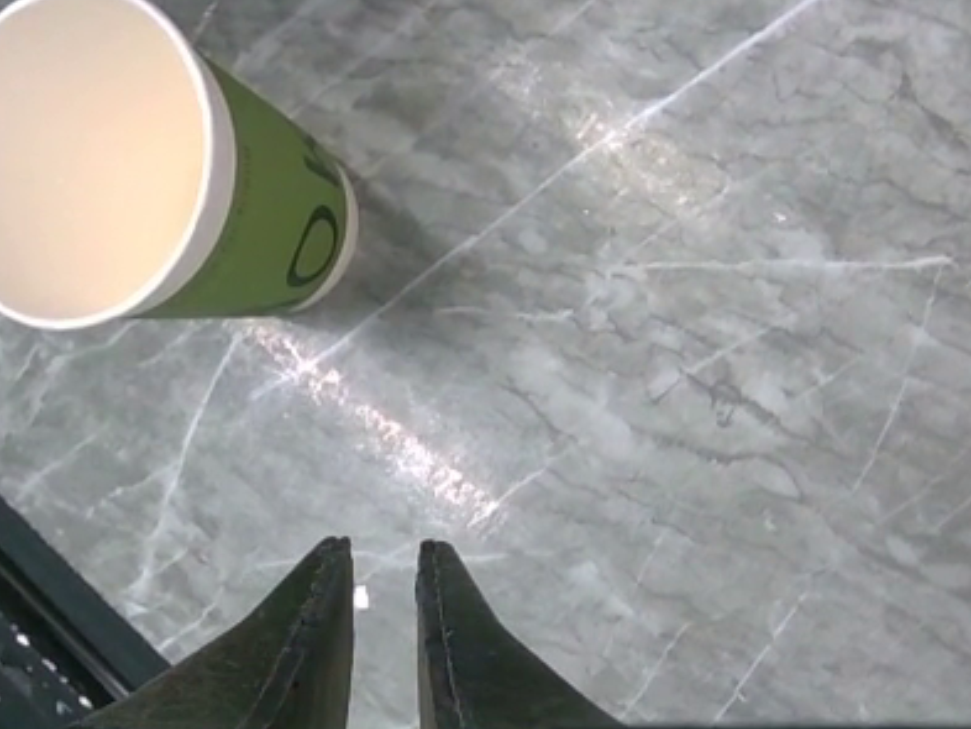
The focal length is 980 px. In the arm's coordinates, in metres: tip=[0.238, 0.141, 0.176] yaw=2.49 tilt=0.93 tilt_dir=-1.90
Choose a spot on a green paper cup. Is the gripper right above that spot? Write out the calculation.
Green paper cup: pixel (112, 179)
Where the gripper would land: (618, 492)
Gap right in the picture ≈ -0.134 m
Gap up in the picture ≈ 0.093 m
Picture right, in the arm's axes = (cos(yaw), sin(yaw)) = (cos(2.49), sin(2.49)) = (-0.795, 0.606)
Picture up, in the arm's axes = (-sin(yaw), cos(yaw)) = (-0.606, -0.795)
Move = gap right · picture right + gap up · picture up = -0.134 · (-0.795, 0.606) + 0.093 · (-0.606, -0.795) = (0.050, -0.155) m
Goal = tip + move = (0.238, 0.141) + (0.050, -0.155) = (0.288, -0.014) m
Length of the move = √(0.050² + (-0.155)²) = 0.163 m
Lined up (within 0.02 m)? 0.163 ≥ 0.02, so no
